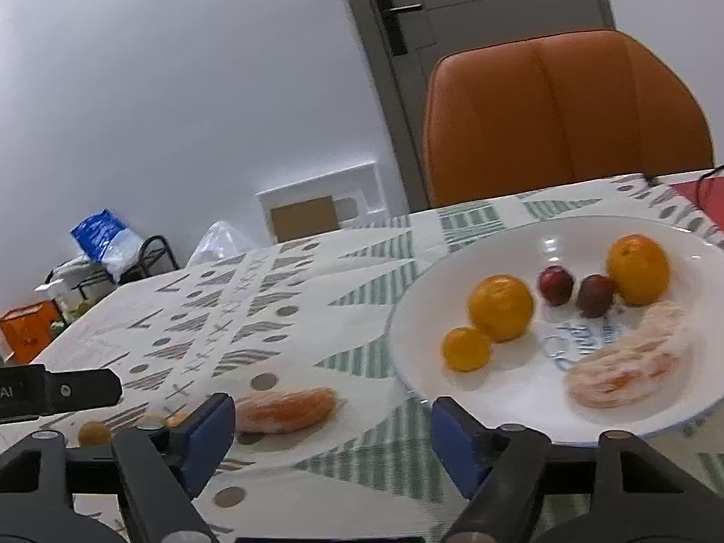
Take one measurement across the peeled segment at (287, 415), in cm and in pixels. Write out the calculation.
True size ≈ 2.3 cm
Opposite edges: (285, 392), (289, 433)
Size in the image = sqrt((289 - 285)^2 + (433 - 392)^2) = 41 px
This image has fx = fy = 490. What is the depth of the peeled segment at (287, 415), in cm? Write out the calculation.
Distance from the camera = focal length * true size / size in the image = 490 * 2.3 / 41 = 27.5 cm
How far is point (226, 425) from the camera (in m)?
0.12
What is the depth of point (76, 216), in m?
2.00
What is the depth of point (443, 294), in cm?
29.4
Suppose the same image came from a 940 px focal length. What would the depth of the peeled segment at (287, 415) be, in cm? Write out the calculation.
Distance from the camera = focal length * true size / size in the image = 940 * 2.3 / 41 = 52.7 cm
